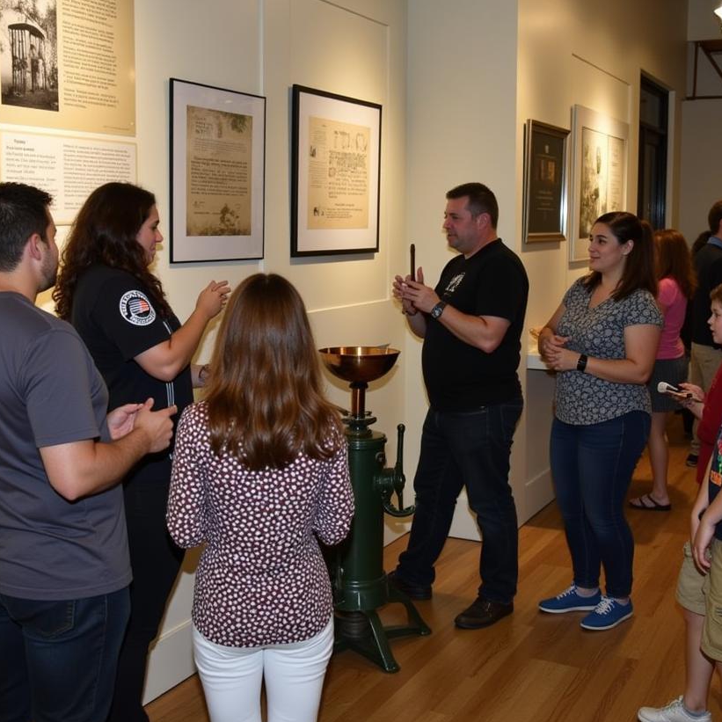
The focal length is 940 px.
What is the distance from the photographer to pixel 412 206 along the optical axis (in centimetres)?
481

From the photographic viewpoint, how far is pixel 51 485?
183 centimetres

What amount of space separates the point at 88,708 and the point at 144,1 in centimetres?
209

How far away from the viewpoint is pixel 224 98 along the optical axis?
3296 mm

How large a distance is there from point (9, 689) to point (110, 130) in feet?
5.26

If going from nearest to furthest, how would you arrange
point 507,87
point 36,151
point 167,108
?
1. point 36,151
2. point 167,108
3. point 507,87

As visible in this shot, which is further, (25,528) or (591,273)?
(591,273)

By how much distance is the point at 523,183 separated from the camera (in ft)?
15.4

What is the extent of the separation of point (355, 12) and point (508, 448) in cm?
207

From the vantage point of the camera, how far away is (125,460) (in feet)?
6.28

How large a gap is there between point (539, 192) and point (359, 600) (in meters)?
2.54

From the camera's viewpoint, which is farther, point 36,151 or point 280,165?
point 280,165

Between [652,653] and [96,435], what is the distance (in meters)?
2.52

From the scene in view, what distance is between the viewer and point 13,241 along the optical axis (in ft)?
5.99

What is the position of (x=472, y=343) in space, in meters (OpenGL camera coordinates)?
(0.42, 0.07, -3.50)

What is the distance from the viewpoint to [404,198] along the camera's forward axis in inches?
189

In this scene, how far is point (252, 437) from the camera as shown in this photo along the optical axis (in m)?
1.86

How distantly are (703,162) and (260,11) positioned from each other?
23.6 feet

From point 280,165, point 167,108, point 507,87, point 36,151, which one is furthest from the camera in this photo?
point 507,87

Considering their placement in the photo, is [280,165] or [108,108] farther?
[280,165]

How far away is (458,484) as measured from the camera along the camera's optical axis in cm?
389

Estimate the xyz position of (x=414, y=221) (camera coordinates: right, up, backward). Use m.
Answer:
(0.28, 0.72, -4.81)

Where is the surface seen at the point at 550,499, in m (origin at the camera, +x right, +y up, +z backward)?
(1.11, -0.82, -5.53)
